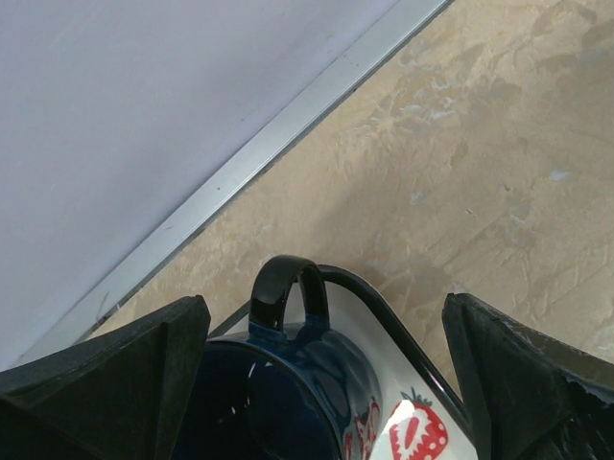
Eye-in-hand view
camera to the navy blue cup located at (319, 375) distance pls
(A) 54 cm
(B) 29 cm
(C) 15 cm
C
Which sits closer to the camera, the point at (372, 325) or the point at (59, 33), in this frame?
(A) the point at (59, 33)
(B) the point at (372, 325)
A
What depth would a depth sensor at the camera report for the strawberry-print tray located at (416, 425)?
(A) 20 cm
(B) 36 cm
A
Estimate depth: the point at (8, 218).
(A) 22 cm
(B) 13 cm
A
